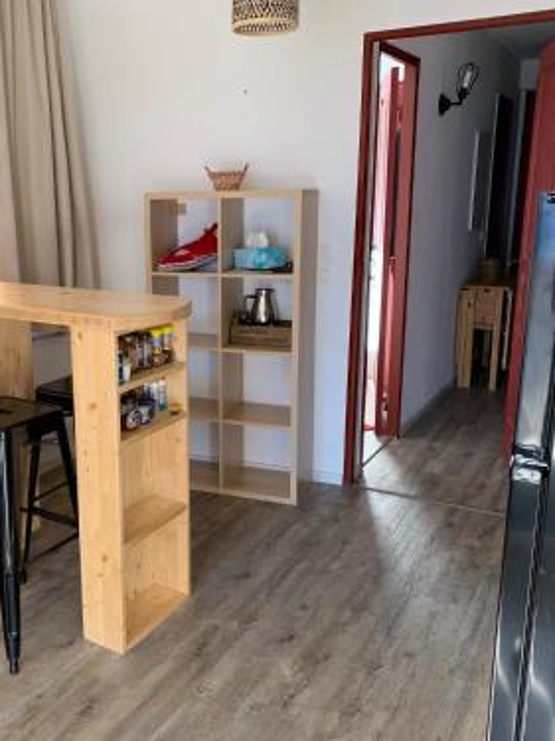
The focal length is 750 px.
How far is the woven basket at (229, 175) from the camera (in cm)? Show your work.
Edge pixels: (204, 169), (249, 166)
True size ≈ 20.2 cm
Size in pixels = sqrt((249 - 204)^2 + (169 - 166)^2) = 45 px
Depth = focal length * true size / size in pixels = 750 * 20.2 / 45 = 336.7 cm
